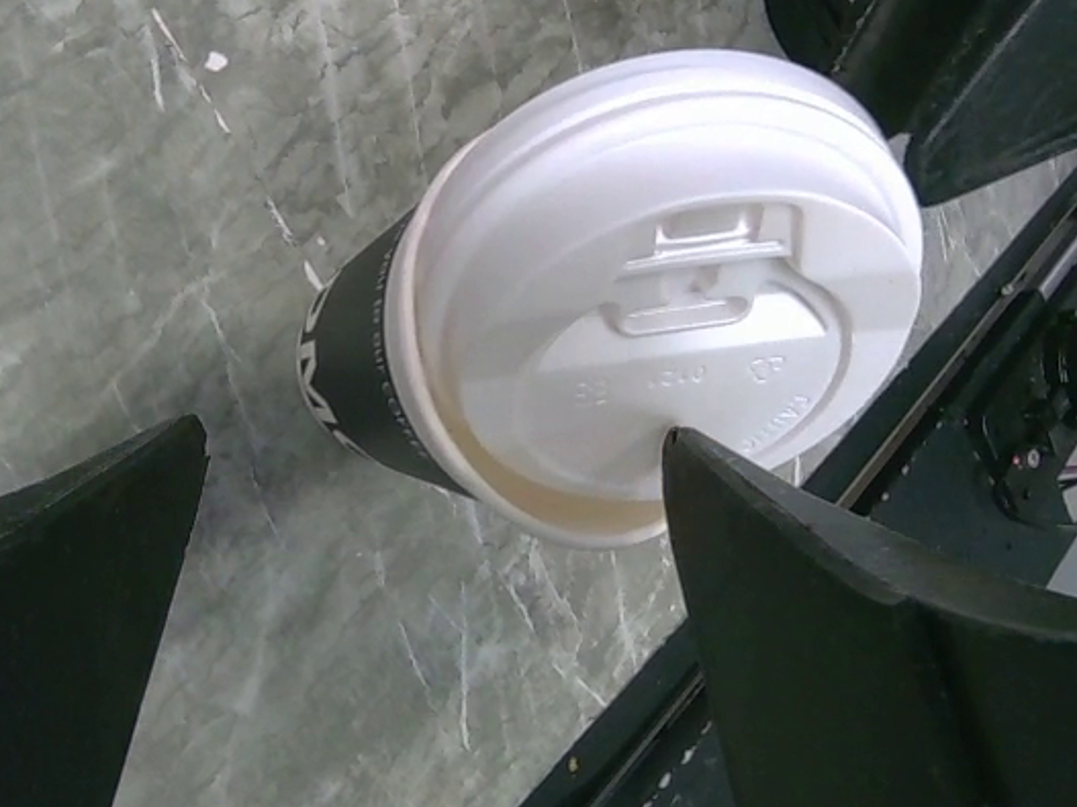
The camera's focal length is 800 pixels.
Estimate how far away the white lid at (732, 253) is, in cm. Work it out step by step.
Physical size ≈ 8.1 cm
Endpoints: (420, 345), (912, 201)
Size in the image = √((912 - 420)² + (345 - 201)²) = 513 px
Distance from the camera = focal length · physical size / size in the image = 800 · 8.1 / 513 = 12.6 cm
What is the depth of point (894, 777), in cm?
7.1
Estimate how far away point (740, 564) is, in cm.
10.7
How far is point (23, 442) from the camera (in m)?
0.205
